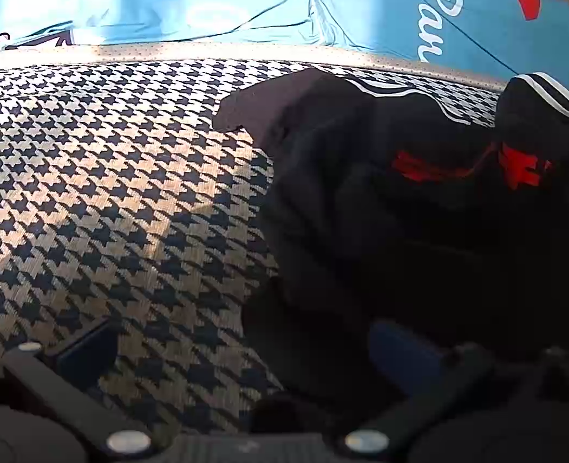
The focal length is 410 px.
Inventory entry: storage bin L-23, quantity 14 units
**I'm trying to tell which is farther from the camera, the houndstooth bed cover at pixel x=33, y=201 or pixel x=517, y=457.**
the houndstooth bed cover at pixel x=33, y=201

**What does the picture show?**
A dark garment with white stripes and red details lies on a houndstooth-patterned surface, with a gripper in the foreground and light blue material with white lettering behind.

**How far is the houndstooth bed cover at pixel x=33, y=201 away from pixel x=485, y=62, in cm?**
59.2cm

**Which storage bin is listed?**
Bin L-23

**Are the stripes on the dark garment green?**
No, the stripes on the dark garment are white.

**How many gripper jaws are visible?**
Two

**Depth-wise, pixel x=223, y=343 or pixel x=563, y=128: which comes first?**
pixel x=223, y=343

